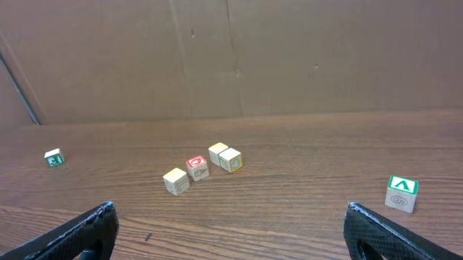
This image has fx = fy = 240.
<question>What distance lies between the red-faced cube located at column 197, row 165 and the tips of the gripper?</question>
<answer>approx. 12.8 inches</answer>
